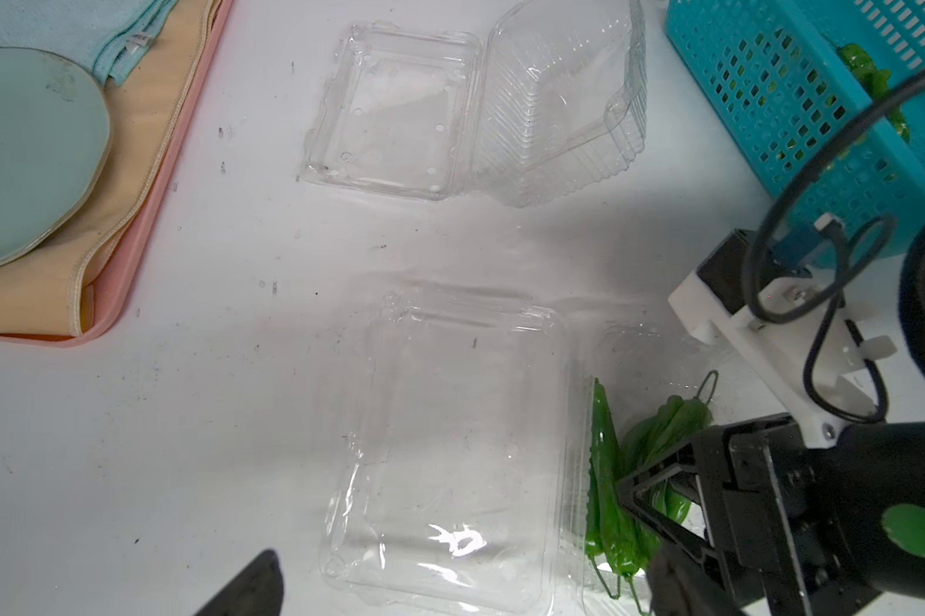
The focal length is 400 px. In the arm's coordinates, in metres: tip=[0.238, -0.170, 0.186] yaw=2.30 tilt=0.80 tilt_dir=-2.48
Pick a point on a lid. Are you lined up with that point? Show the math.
Lid: pixel (446, 507)
Where the gripper would land if lowered vertically: (439, 518)
Offset right in the picture ≈ 0.005 m
Offset up in the picture ≈ 0.006 m
Picture right, in the arm's axes = (cos(yaw), sin(yaw)) = (cos(2.30), sin(2.30)) = (-0.666, 0.746)
Picture up, in the arm's axes = (-sin(yaw), cos(yaw)) = (-0.746, -0.666)
Move = offset right × picture right + offset up × picture up = 0.005 × (-0.666, 0.746) + 0.006 × (-0.746, -0.666) = (-0.008, 0.000) m
New position = tip + move = (0.238, -0.170) + (-0.008, 0.000) = (0.230, -0.170) m
Length of the move = √((-0.008)² + 0.000²) = 0.008 m
Lined up (within 0.02 m)? 0.008 < 0.02, so yes
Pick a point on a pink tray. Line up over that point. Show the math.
Pink tray: pixel (114, 282)
Where the gripper would land if lowered vertically: (439, 518)
Offset right in the picture ≈ -0.238 m
Offset up in the picture ≈ 0.150 m
Picture right, in the arm's axes = (cos(yaw), sin(yaw)) = (cos(2.30), sin(2.30)) = (-0.666, 0.746)
Picture up, in the arm's axes = (-sin(yaw), cos(yaw)) = (-0.746, -0.666)
Move = offset right × picture right + offset up × picture up = -0.238 × (-0.666, 0.746) + 0.150 × (-0.746, -0.666) = (0.047, -0.277) m
New position = tip + move = (0.238, -0.170) + (0.047, -0.277) = (0.285, -0.447) m
Length of the move = √(0.047² + (-0.277)²) = 0.281 m
Lined up to begin with (within 0.02 m)? 0.281 ≥ 0.02, so no
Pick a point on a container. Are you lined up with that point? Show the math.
Container: pixel (443, 118)
Where the gripper would land if lowered vertically: (439, 518)
Offset right in the picture ≈ -0.001 m
Offset up in the picture ≈ 0.314 m
Picture right, in the arm's axes = (cos(yaw), sin(yaw)) = (cos(2.30), sin(2.30)) = (-0.666, 0.746)
Picture up, in the arm's axes = (-sin(yaw), cos(yaw)) = (-0.746, -0.666)
Move = offset right × picture right + offset up × picture up = -0.001 × (-0.666, 0.746) + 0.314 × (-0.746, -0.666) = (-0.234, -0.210) m
New position = tip + move = (0.238, -0.170) + (-0.234, -0.210) = (0.004, -0.380) m
Length of the move = √((-0.234)² + (-0.210)²) = 0.314 m
Lined up (within 0.02 m)? 0.314 ≥ 0.02, so no
